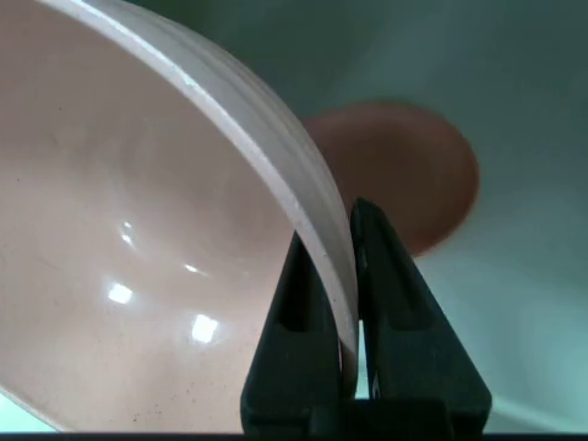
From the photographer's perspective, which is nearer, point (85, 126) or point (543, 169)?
point (85, 126)

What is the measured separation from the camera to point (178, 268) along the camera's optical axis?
16.6 centimetres

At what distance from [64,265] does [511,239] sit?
0.783ft

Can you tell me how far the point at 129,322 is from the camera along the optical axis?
0.168 meters

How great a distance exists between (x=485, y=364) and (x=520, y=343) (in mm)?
22

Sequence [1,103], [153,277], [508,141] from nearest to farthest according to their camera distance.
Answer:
[1,103] → [153,277] → [508,141]

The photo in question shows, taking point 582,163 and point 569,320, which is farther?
point 582,163

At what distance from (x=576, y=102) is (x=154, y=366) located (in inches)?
13.00

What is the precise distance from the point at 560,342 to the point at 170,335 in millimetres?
194

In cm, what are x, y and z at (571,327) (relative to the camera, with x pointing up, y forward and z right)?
(-5.7, 20.5, 14.8)

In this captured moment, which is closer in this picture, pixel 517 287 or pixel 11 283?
pixel 11 283

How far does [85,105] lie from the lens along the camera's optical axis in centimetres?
13.8

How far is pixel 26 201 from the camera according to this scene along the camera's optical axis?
155mm

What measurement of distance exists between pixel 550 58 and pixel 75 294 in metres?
0.371

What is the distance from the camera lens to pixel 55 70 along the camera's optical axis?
12.7 centimetres

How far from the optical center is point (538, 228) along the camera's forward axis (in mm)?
241

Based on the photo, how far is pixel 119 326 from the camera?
168 mm

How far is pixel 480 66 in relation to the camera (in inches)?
11.98

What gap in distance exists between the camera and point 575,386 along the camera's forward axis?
19.1 centimetres

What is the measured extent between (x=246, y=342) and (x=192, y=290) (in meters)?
0.031

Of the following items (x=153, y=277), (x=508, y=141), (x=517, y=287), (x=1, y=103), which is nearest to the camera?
(x=1, y=103)

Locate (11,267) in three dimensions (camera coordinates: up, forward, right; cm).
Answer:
(-1.8, 15.7, -10.6)

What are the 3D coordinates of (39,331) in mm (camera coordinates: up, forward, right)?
(-43, 161, -99)
